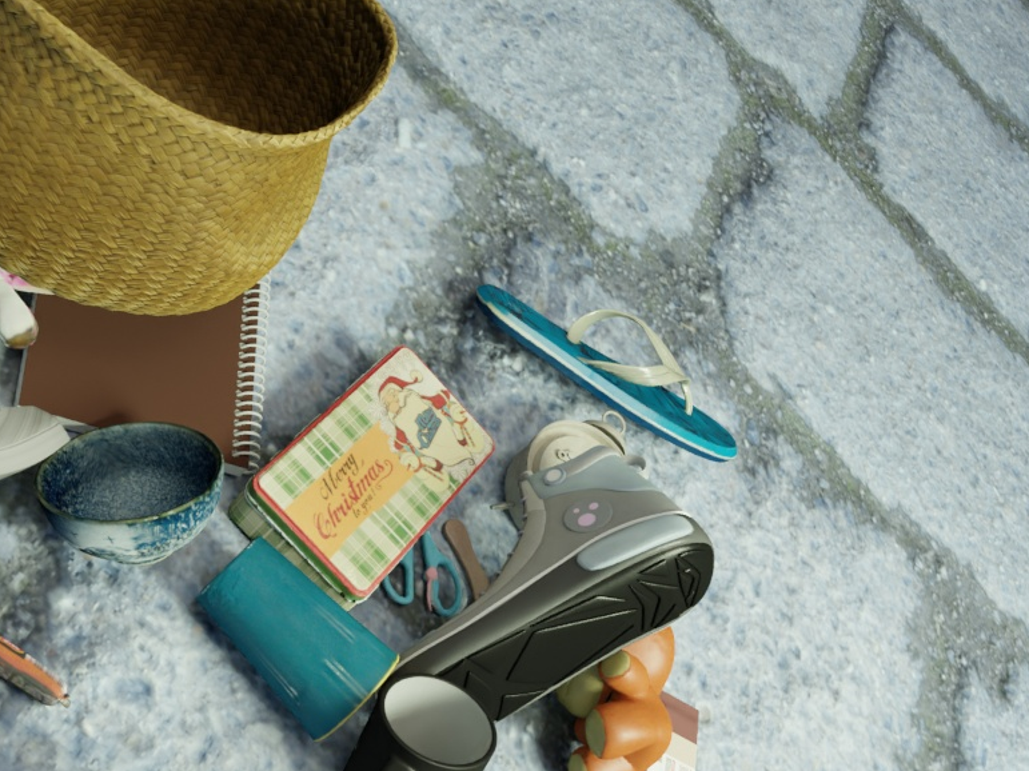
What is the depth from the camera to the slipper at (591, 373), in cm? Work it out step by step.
Edge pixels: (484, 284), (736, 455)
True size across the line of sight ≈ 26.7 cm
Size in pixels = √((736 − 484)² + (455 − 284)²) = 305 px
Focal length ≈ 1220 px
Distance = focal length × true size ÷ size in pixels = 1220 × 26.7 ÷ 305 = 106.8 cm
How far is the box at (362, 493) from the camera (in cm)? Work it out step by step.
Edge pixels: (422, 360), (246, 537)
True size across the line of sight ≈ 18.2 cm
Size in pixels = √((422 − 246)² + (537 − 360)²) = 250 px
Distance = focal length × true size ÷ size in pixels = 1220 × 18.2 ÷ 250 = 88.8 cm
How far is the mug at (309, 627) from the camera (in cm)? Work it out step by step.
Edge pixels: (225, 566), (364, 705)
True size across the line of sight ≈ 12.7 cm
Size in pixels = √((364 − 225)² + (705 − 566)²) = 197 px
Distance = focal length × true size ÷ size in pixels = 1220 × 12.7 ÷ 197 = 78.6 cm
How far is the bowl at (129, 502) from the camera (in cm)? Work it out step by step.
Edge pixels: (36, 492), (220, 492)
True size across the line of sight ≈ 11.4 cm
Size in pixels = 220 − 36 = 184 px
Distance = focal length × true size ÷ size in pixels = 1220 × 11.4 ÷ 184 = 75.6 cm
